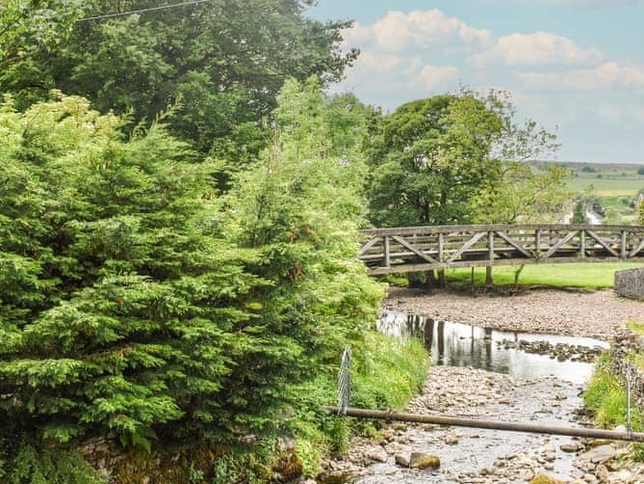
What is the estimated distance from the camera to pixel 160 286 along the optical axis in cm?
751

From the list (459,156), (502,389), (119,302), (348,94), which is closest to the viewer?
(119,302)

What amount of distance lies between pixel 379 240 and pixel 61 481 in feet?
51.3

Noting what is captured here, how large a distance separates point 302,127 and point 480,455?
38.4 ft

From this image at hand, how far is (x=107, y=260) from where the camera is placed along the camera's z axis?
760 centimetres

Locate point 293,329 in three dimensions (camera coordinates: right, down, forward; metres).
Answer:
(-0.38, 1.16, 9.15)

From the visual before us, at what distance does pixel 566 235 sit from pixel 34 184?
2213 cm

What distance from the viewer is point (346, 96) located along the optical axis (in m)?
36.9

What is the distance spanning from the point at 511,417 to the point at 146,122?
14.2 metres

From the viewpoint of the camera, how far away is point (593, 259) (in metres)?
24.7

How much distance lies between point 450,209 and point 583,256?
8.59 meters

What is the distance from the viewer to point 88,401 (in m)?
7.60

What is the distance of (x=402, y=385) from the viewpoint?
48.5 feet

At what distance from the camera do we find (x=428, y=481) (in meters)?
10.0

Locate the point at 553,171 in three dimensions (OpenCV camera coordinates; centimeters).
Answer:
(1110, -338, 3203)

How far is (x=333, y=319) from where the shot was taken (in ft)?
33.9

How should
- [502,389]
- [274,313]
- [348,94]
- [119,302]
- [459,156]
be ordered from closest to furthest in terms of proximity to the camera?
[119,302] < [274,313] < [502,389] < [459,156] < [348,94]

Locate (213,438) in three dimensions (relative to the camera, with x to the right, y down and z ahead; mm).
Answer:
(-1382, 2495, 8819)

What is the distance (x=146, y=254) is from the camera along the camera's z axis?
26.0ft

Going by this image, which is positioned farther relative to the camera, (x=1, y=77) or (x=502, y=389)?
(x=1, y=77)

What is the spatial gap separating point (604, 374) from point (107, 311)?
1166 cm

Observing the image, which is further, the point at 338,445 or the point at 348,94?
the point at 348,94
